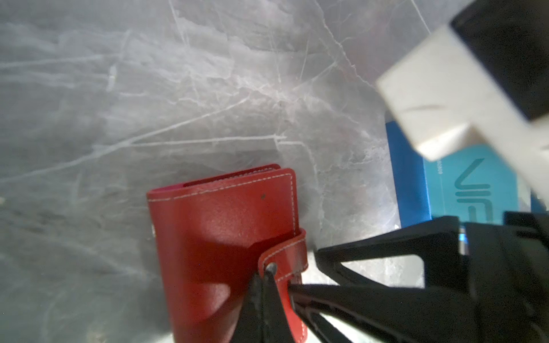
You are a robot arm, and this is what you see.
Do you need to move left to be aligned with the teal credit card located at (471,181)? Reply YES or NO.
NO
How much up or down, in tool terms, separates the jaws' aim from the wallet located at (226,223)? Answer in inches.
up by 1.1 inches
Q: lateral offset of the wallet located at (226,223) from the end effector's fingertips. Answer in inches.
left by 0.7 inches
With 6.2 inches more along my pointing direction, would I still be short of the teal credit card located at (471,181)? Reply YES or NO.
NO
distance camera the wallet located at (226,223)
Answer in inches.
3.4 inches
